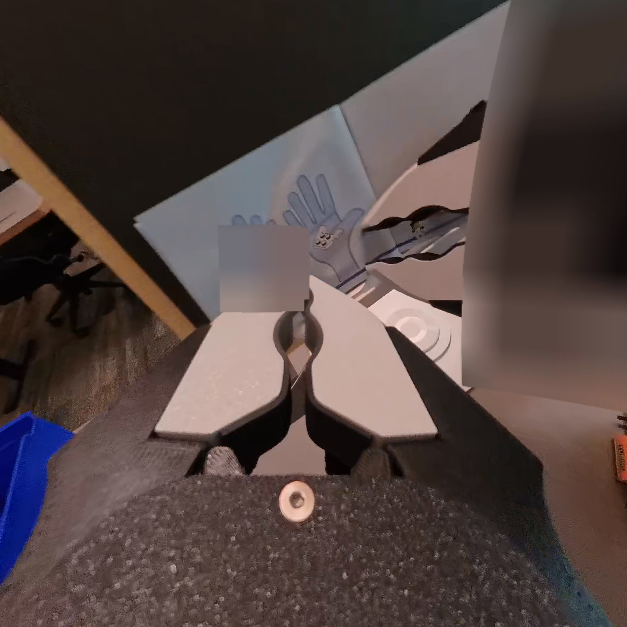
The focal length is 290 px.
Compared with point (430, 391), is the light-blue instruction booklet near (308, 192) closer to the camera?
No

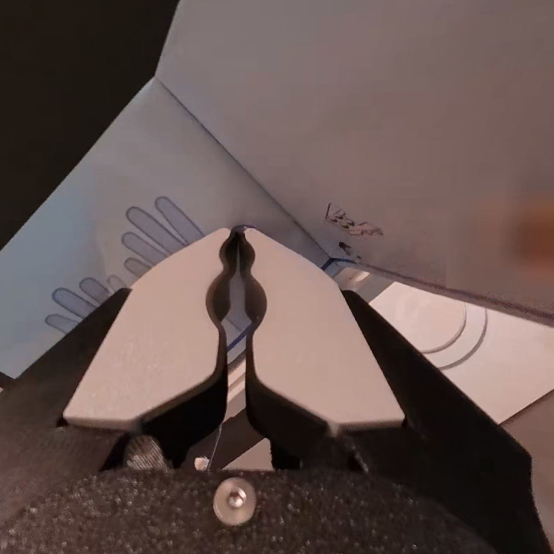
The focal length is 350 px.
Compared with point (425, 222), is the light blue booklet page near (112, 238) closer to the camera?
No

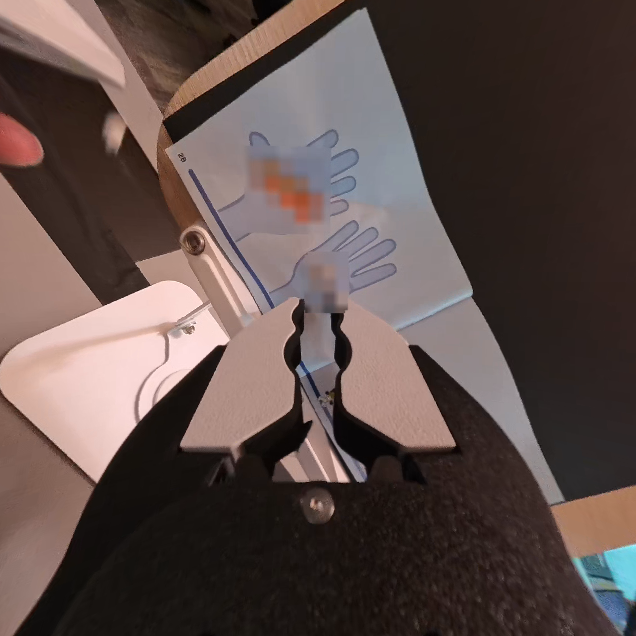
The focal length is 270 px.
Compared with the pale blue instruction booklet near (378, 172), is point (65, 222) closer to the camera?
No

